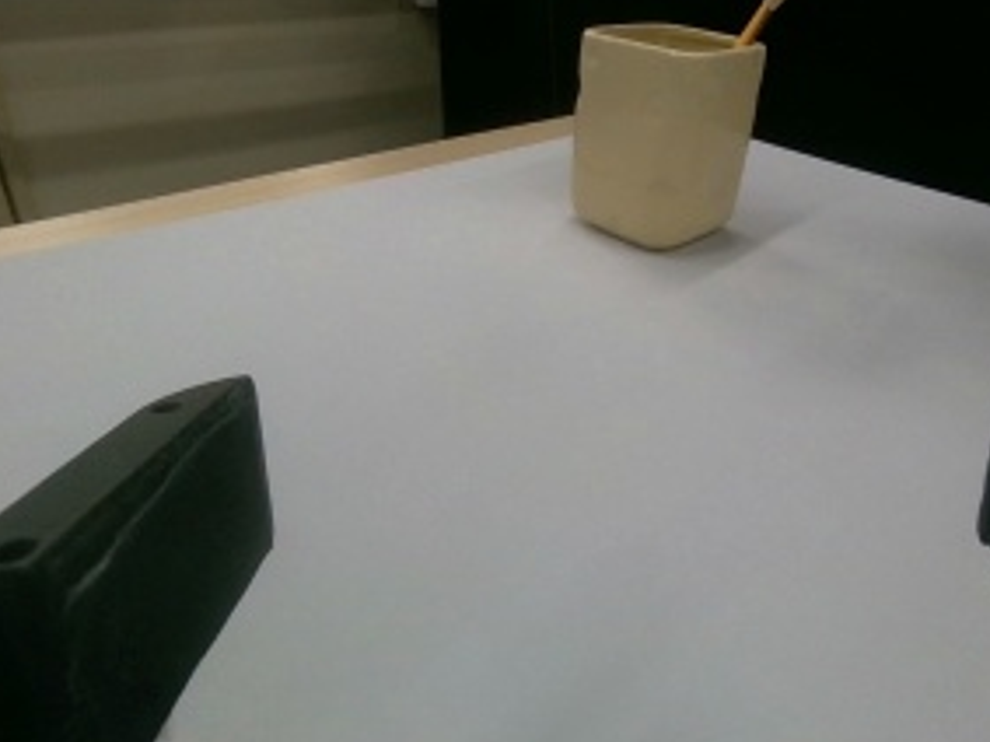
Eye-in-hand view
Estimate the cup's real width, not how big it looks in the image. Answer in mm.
99
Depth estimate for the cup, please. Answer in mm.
383
